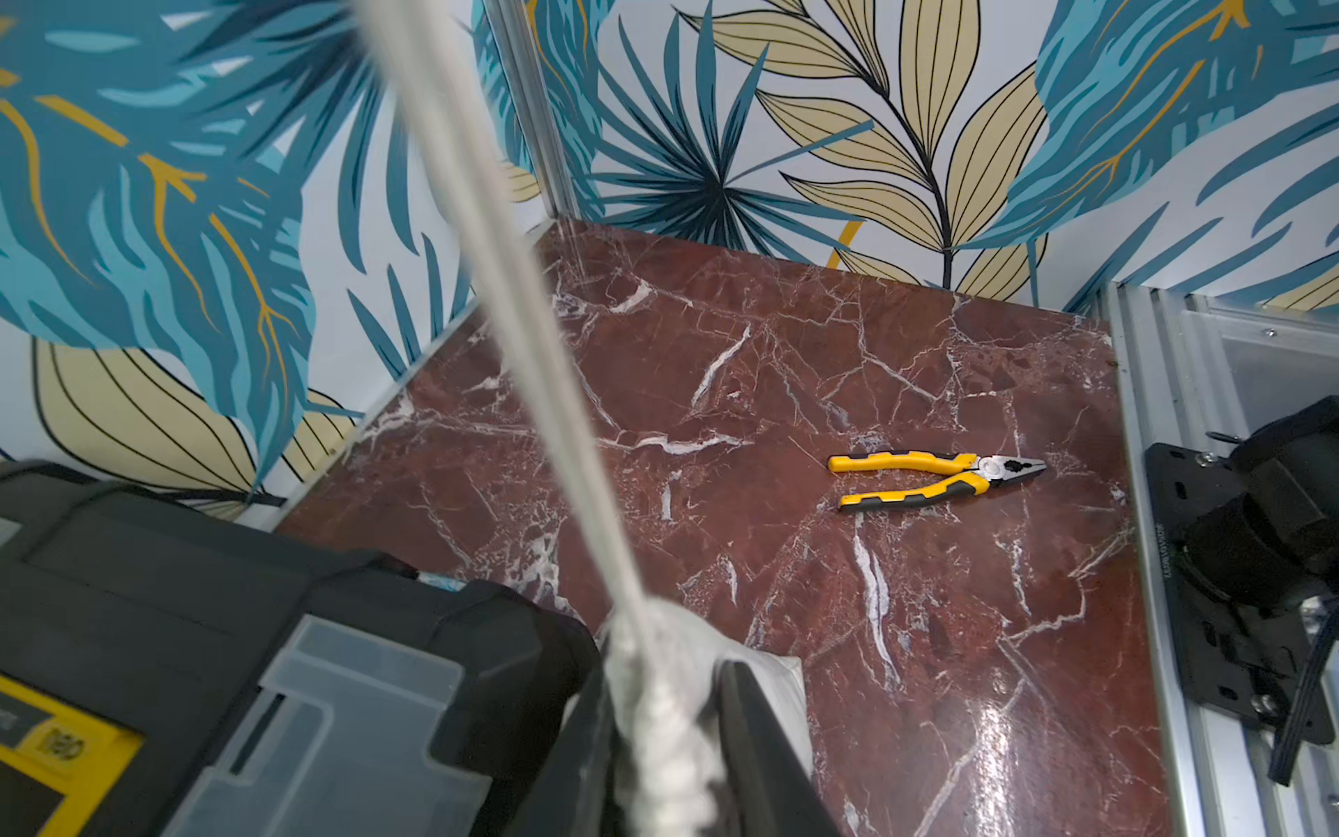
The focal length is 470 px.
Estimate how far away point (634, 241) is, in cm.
67.1
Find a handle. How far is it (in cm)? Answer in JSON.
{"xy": [969, 483], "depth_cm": 39.6}
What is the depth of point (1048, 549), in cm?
37.5
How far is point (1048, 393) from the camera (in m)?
0.460
